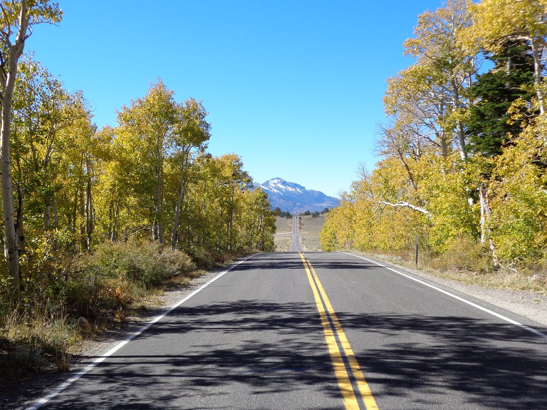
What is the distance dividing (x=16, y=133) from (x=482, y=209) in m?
17.2

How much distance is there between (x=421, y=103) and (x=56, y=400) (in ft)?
70.8

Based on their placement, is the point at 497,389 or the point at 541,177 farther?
the point at 541,177

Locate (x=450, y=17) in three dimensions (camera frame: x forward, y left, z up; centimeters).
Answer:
(1866, -812, 856)

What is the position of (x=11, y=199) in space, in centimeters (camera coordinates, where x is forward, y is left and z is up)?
(829, 521, 12)

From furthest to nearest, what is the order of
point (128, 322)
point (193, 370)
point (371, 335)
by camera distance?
point (128, 322), point (371, 335), point (193, 370)

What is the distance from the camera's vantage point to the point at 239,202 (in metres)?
45.0

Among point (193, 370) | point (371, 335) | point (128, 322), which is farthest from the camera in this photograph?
point (128, 322)

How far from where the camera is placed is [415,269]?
1921 centimetres

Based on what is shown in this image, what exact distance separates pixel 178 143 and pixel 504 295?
19093 mm

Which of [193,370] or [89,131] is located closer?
[193,370]

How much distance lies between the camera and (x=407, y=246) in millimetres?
32002

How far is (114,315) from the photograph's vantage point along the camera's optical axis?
8.73 m

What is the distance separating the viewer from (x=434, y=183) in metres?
18.6

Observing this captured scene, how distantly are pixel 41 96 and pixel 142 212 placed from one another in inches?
588

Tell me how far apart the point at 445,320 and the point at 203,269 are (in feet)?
47.2

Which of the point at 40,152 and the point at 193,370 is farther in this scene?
the point at 40,152

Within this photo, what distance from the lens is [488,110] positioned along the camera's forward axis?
19.4 metres

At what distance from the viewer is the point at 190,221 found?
30.8m

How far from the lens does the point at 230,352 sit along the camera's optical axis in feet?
19.4

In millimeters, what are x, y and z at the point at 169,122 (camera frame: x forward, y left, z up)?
(23767, 5977, 4727)

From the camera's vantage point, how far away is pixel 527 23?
40.2ft

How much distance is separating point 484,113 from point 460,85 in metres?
2.00
